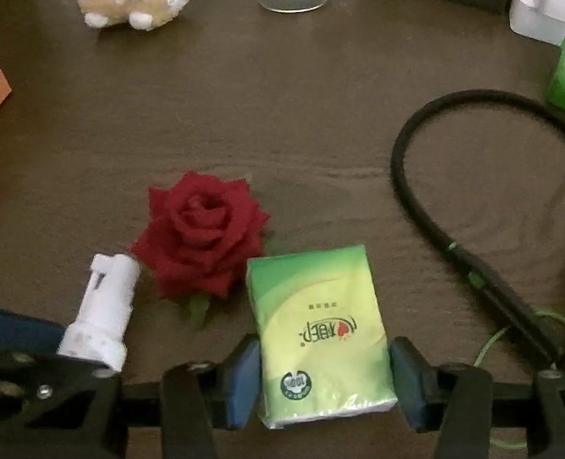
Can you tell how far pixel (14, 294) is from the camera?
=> 21.2 cm
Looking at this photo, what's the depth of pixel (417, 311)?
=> 18.7 cm
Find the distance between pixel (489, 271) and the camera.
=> 18.0 cm
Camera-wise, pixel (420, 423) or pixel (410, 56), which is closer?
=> pixel (420, 423)
